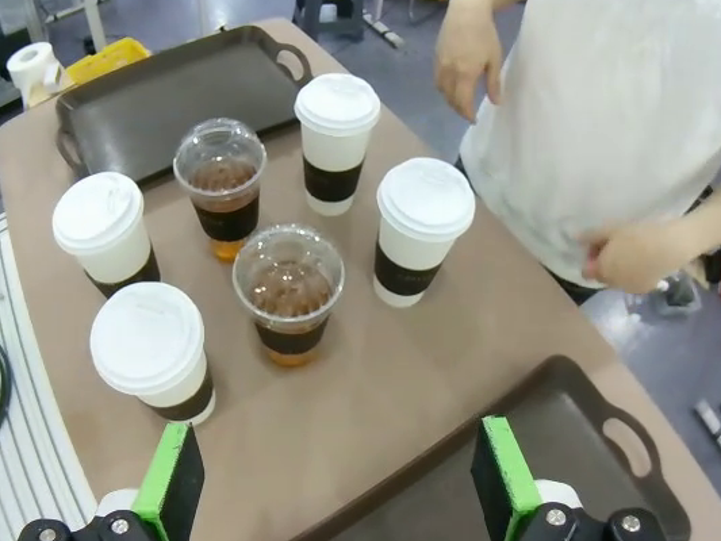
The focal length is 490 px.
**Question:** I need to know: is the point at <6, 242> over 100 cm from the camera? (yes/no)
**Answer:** no

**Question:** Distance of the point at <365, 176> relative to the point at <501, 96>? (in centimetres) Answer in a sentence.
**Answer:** The vector from the point at <501, 96> to the point at <365, 176> has a length of 21.8 cm.

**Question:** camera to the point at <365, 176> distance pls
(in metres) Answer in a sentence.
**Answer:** The distance between the lens and the point at <365, 176> is 0.662 m.

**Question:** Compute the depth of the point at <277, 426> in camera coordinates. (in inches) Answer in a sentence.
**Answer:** From where the picture was taken, the point at <277, 426> is about 18.5 in away.

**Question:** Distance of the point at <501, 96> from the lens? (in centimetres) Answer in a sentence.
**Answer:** In this image, the depth of the point at <501, 96> is roughly 62.3 cm.

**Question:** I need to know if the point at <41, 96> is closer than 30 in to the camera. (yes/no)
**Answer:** no

